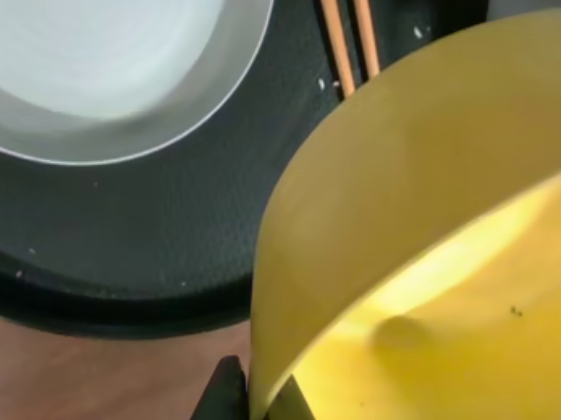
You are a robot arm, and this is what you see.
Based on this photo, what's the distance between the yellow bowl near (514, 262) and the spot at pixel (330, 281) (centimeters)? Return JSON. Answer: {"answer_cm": 9.2}
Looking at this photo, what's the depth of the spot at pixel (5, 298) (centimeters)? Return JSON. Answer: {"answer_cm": 26.8}
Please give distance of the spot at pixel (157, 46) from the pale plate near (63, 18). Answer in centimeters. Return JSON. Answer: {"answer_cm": 4.6}
